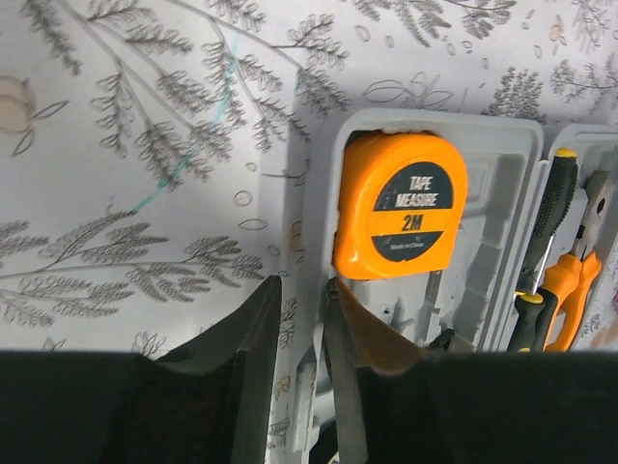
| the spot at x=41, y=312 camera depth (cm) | 11.4 |
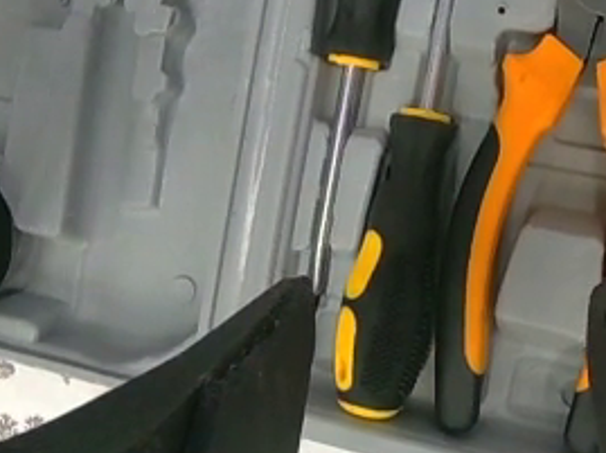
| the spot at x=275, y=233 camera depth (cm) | 25.1 |
